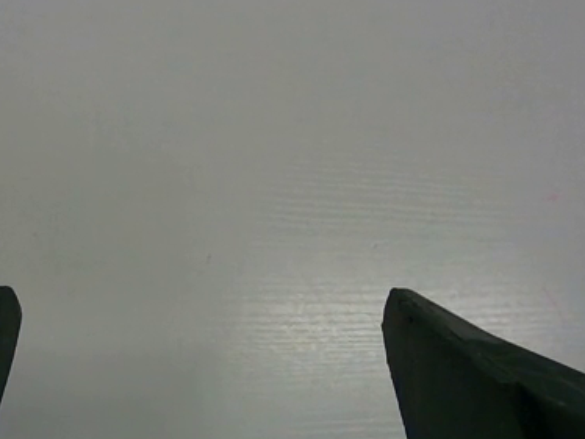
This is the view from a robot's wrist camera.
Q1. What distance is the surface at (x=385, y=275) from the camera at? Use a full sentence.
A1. The surface at (x=385, y=275) sits 322 mm from the camera.

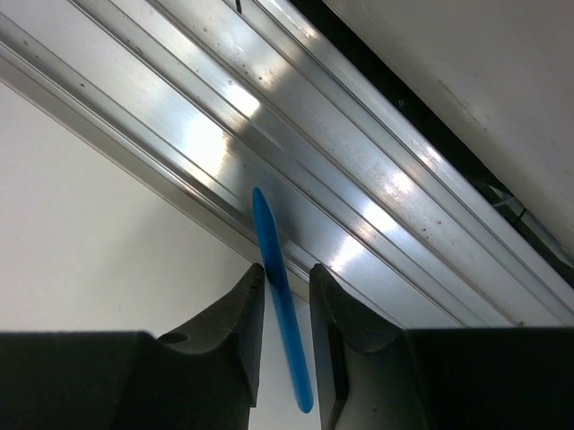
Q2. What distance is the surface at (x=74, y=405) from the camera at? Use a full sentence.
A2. The surface at (x=74, y=405) sits 29 mm from the camera.

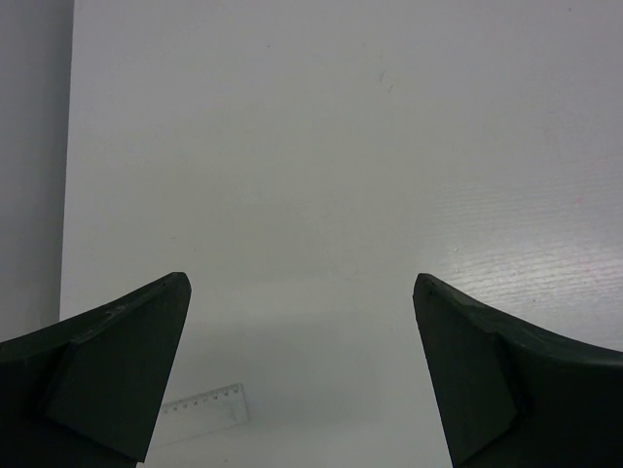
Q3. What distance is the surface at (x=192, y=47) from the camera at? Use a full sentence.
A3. The surface at (x=192, y=47) sits 415 mm from the camera.

